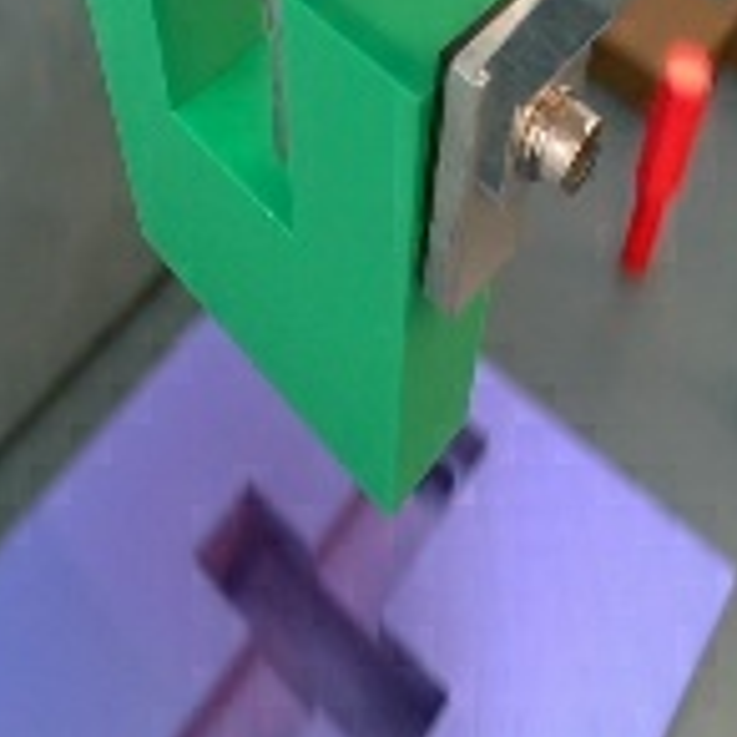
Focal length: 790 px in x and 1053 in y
Operator: Which is closer to the camera if you compare the board near x=562, y=689 and the spot at pixel x=653, y=58?
Robot: the board near x=562, y=689
Operator: Is the spot at pixel x=648, y=32 less than 30 cm from the camera? Write 1 for yes and 0 for no.
Robot: 0
Operator: camera to the spot at pixel x=421, y=608 distance pls
Roughly is fine.
Robot: roughly 30 cm
